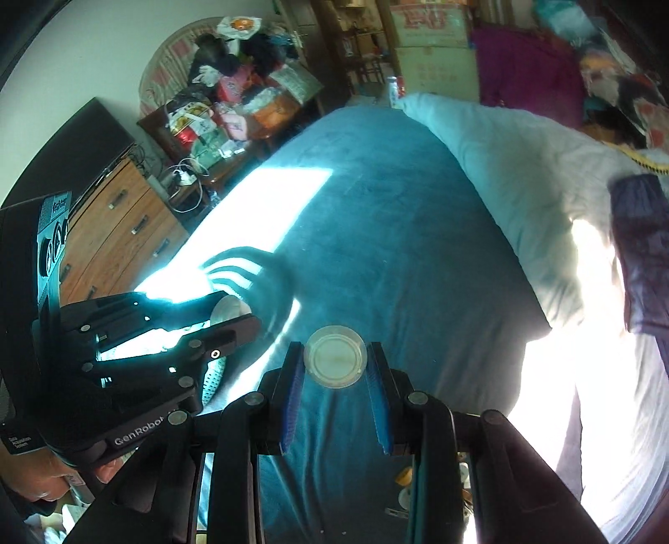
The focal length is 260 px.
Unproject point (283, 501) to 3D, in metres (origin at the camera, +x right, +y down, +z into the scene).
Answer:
(-0.075, 0.325, 0.274)

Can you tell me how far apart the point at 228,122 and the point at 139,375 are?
5.229 ft

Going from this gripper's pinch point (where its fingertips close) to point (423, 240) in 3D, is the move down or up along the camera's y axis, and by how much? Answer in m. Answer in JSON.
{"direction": "up", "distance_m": 0.119}

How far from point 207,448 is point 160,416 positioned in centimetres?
3.1

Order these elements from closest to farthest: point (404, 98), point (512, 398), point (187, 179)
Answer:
point (512, 398)
point (404, 98)
point (187, 179)

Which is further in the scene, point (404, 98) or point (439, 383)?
point (404, 98)

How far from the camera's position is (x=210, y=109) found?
1.100 m

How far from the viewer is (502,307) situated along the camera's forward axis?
0.361m

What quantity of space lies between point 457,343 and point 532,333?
138mm

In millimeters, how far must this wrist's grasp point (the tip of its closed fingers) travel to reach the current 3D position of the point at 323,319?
310

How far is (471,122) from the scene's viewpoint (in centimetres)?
53.4

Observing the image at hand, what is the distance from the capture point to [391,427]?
0.230ft

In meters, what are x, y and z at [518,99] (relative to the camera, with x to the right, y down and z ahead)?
(0.846, -0.842, 0.714)

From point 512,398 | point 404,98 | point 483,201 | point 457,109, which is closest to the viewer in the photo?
point 512,398

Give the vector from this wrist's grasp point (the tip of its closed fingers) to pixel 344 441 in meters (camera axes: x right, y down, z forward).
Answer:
(0.014, 0.189, 0.188)

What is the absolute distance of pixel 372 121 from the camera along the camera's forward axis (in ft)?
2.699

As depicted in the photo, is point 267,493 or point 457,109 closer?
point 267,493

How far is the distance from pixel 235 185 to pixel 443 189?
3.647ft

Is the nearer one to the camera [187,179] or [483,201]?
[483,201]

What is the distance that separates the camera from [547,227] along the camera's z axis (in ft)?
1.034

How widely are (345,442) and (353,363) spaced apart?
0.918 feet

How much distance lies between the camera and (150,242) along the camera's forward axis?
1002mm

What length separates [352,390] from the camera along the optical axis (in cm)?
35.8

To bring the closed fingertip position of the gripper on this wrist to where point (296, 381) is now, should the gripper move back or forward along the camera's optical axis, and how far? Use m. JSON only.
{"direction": "back", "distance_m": 0.033}

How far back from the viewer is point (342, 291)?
0.460m

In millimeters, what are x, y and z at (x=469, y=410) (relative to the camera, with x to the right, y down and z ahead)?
(193, 181, 297)

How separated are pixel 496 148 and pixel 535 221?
0.241m
